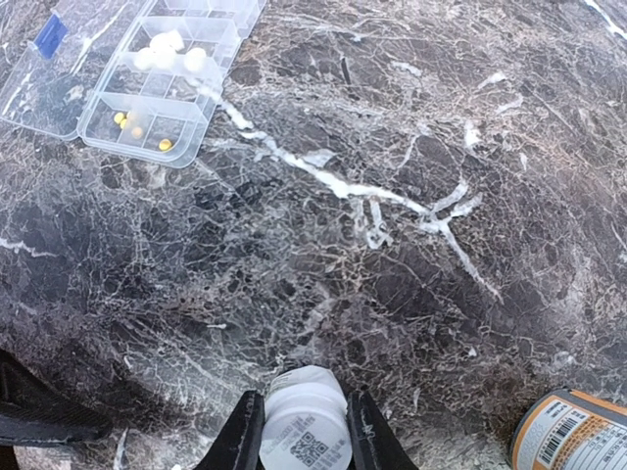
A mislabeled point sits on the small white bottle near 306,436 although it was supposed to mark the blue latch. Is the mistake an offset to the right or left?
right
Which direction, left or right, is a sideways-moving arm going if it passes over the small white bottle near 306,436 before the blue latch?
left
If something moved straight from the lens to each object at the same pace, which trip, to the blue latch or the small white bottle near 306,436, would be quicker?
the small white bottle
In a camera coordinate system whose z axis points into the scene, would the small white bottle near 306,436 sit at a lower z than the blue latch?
yes
